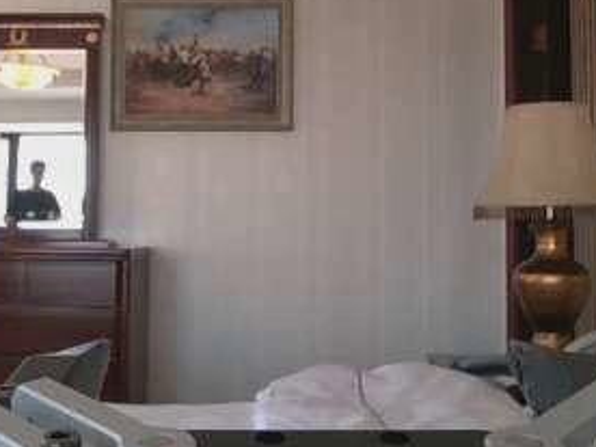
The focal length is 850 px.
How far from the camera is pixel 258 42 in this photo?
3.673 m

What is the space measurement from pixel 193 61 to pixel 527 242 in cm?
162.4

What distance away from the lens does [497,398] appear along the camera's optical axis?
156.6 cm

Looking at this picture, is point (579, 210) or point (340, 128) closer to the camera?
point (579, 210)

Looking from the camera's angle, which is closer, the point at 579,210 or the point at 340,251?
the point at 579,210

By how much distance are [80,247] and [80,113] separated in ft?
2.319

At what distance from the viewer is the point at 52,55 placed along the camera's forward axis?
3610mm

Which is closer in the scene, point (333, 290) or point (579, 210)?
point (579, 210)

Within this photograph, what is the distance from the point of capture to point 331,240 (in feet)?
12.107

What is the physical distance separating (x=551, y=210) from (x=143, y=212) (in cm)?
189.2

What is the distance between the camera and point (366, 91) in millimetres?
3696

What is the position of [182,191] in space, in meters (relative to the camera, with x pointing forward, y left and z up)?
(3.674, 0.506, 0.145)

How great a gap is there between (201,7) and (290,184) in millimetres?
874

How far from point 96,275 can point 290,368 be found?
97.0 cm

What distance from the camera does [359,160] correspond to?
145.45 inches

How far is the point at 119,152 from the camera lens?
3666 mm

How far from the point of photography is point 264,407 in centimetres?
154.6

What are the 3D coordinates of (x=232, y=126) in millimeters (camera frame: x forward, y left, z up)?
(3670, 290, 428)

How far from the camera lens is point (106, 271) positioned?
3.181m

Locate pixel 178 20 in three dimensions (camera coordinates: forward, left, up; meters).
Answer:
(3.660, 0.530, 0.897)

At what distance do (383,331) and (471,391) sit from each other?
6.986ft
